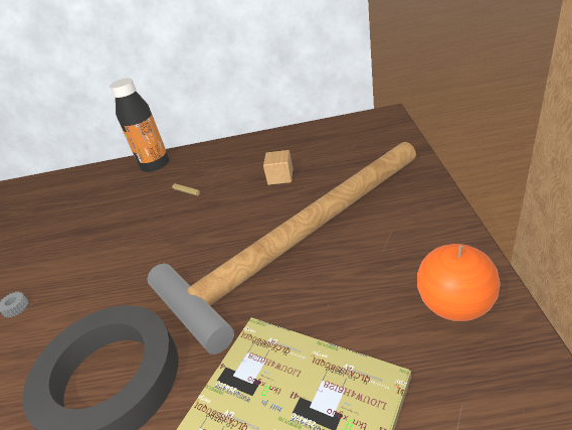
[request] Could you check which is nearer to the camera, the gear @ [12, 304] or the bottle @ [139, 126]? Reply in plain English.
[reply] The gear, it seems.
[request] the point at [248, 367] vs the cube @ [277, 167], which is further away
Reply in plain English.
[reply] I think the cube @ [277, 167].
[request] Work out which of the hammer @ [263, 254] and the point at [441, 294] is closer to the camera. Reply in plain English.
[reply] That would be the point at [441, 294].
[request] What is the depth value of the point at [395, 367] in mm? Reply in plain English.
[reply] Around 317mm.
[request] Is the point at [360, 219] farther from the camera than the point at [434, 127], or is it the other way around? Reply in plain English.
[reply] The more distant is the point at [434, 127].
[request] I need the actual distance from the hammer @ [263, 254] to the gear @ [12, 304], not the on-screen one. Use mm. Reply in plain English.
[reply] The distance is about 260mm.
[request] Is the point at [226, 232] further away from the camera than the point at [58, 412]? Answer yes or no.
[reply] yes
